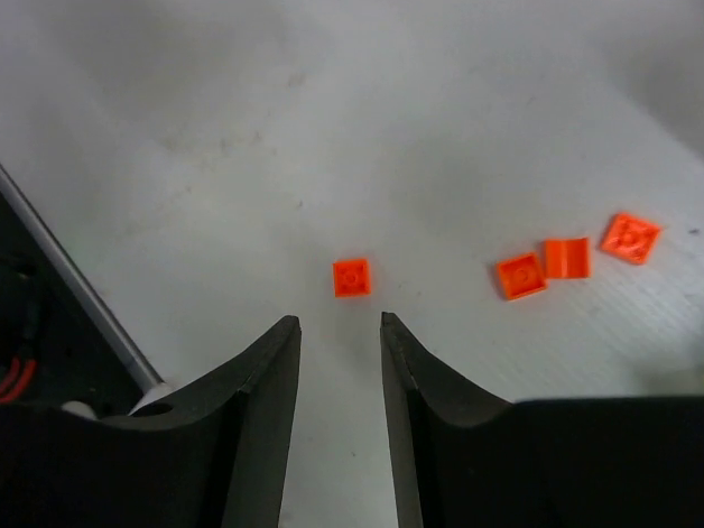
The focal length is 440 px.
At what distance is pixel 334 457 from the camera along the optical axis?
198 millimetres

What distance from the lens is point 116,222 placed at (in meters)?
0.248

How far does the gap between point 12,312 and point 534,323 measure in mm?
256

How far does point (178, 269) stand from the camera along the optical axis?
232 millimetres

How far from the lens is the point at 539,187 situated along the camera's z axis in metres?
0.182

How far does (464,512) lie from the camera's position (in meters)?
0.049

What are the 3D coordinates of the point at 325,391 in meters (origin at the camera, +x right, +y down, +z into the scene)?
(-0.012, 0.058, 0.202)

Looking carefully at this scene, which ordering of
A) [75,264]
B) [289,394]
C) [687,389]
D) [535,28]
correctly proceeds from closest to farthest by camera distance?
1. [289,394]
2. [687,389]
3. [535,28]
4. [75,264]

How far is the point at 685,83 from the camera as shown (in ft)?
0.555

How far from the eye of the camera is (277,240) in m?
0.216

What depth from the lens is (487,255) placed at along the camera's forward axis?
0.186m

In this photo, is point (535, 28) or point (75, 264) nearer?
point (535, 28)

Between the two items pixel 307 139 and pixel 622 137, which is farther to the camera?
pixel 307 139

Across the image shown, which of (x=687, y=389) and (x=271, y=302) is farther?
(x=271, y=302)

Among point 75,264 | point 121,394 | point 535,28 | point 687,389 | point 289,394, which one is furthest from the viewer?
point 75,264

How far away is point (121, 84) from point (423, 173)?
186mm

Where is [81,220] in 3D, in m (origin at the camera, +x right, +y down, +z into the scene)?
(-0.157, -0.025, 0.256)

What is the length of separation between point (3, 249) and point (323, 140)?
20.5 centimetres

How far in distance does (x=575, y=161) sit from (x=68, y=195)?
0.271m

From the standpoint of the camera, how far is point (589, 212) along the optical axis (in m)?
0.175

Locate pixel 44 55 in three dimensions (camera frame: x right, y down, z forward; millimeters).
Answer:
(-193, -131, 277)

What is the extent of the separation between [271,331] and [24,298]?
0.190 metres

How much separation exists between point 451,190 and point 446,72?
0.177 feet
